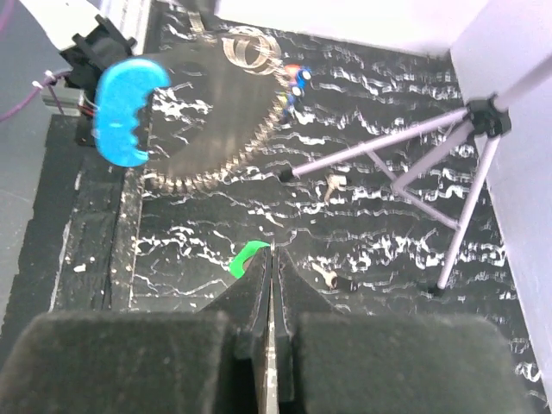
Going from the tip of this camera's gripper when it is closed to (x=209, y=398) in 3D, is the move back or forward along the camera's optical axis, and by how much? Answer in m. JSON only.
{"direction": "back", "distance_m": 0.117}

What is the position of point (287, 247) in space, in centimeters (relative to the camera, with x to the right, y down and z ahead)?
(1.9, 6.2, 57.6)

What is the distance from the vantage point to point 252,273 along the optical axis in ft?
0.36

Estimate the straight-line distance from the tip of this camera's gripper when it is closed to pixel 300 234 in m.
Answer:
0.44

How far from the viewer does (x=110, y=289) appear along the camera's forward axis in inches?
19.42

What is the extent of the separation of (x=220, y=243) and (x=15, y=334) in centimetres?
29.7

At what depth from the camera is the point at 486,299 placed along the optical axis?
24.84 inches

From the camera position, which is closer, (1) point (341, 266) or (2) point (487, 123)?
(2) point (487, 123)

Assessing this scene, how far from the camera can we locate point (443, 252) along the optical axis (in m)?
0.65

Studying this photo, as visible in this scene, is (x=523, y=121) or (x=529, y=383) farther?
(x=523, y=121)

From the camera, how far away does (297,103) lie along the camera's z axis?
692mm

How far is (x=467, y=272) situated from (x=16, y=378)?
732 millimetres

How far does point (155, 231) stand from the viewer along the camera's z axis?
533mm

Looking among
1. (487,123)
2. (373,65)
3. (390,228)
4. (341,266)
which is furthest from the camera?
(373,65)

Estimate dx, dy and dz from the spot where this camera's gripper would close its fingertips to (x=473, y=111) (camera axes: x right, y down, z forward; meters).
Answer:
(0.249, -0.144, 0.271)

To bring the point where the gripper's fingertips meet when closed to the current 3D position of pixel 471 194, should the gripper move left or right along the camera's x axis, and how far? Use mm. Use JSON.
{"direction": "right", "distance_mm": 281}

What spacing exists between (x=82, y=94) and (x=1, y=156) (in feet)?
0.53

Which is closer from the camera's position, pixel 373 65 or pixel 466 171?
pixel 466 171

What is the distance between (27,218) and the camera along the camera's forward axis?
1.626 ft

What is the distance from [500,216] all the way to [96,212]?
0.78 m

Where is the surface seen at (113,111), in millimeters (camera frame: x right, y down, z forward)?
(-106, -64, 219)

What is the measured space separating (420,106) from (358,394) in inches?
33.58

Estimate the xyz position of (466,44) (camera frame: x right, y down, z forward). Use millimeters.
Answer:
(469, -410, 826)

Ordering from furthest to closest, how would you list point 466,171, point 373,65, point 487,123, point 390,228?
point 373,65 > point 466,171 > point 390,228 > point 487,123

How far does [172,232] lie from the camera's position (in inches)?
21.24

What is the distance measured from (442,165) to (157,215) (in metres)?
0.59

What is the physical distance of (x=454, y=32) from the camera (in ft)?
2.76
